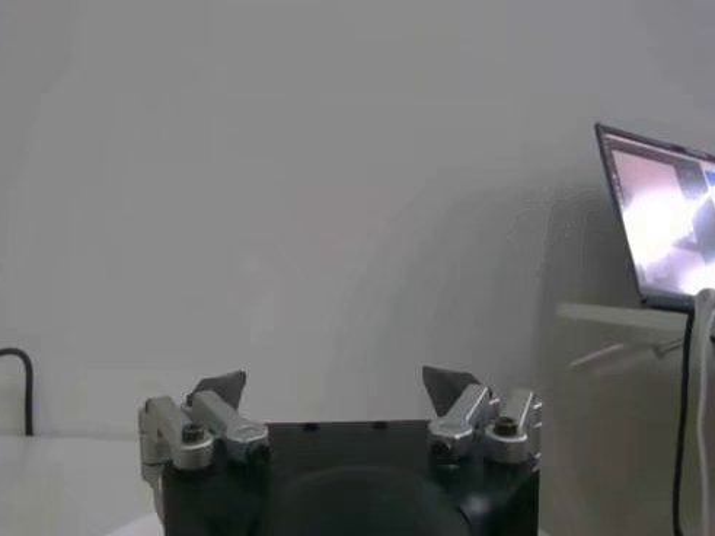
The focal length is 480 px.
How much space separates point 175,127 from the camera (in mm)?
552

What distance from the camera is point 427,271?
65.2 cm

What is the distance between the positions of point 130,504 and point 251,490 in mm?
351

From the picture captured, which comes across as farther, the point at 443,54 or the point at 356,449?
the point at 443,54

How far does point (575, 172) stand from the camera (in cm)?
71.4

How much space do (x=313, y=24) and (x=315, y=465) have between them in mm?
569

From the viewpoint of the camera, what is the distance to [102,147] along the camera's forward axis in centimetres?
53.0

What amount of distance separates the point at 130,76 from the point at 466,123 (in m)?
0.425

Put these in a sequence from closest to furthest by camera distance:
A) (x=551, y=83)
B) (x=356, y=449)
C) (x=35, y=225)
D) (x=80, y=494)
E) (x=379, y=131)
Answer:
(x=356, y=449)
(x=80, y=494)
(x=35, y=225)
(x=379, y=131)
(x=551, y=83)

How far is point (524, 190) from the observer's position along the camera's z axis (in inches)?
27.18

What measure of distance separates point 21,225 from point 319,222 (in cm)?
34.1

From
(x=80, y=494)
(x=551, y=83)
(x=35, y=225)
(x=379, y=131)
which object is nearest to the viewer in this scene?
(x=80, y=494)

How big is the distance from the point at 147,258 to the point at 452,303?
39.4cm

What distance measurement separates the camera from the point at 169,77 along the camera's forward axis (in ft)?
1.790

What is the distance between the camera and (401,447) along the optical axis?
15.9 cm

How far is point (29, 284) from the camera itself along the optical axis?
51.8 cm

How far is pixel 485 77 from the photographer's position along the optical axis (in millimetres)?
668

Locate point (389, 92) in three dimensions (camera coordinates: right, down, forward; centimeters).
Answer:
(4.0, -22.5, 62.5)

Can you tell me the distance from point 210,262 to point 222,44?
0.845ft

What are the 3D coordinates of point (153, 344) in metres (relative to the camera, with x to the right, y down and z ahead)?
(-0.243, 0.091, 0.557)

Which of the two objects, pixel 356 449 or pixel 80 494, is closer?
pixel 356 449

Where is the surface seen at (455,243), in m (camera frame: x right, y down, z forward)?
(0.130, -0.032, 0.662)

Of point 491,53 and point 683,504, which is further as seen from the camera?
point 491,53
